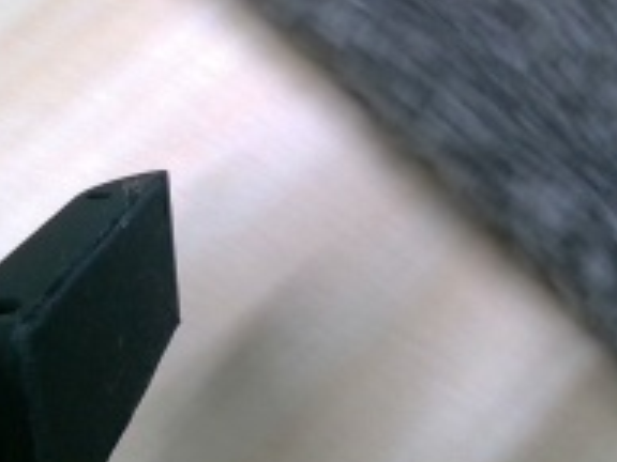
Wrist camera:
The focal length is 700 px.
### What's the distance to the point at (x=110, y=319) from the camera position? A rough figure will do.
I'd say 8 cm.

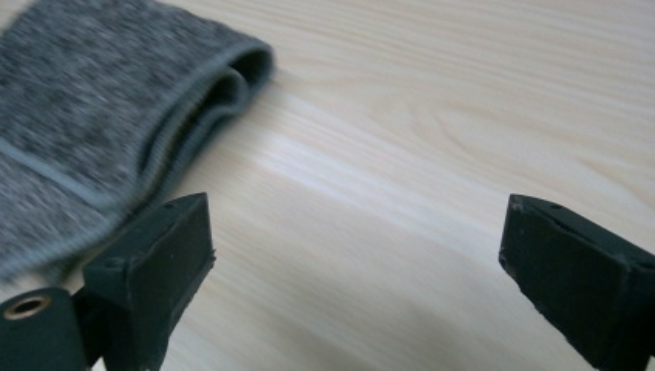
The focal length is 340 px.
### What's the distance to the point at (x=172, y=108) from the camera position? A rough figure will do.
I'd say 14 cm.

